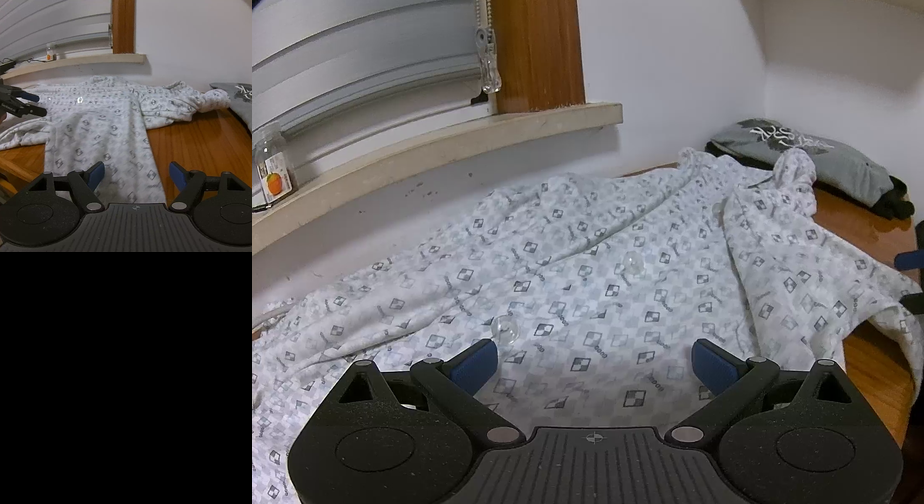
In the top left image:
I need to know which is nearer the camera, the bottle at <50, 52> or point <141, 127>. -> Point <141, 127>
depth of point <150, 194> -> 13.3 centimeters
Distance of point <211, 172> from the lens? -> 15.2 centimeters
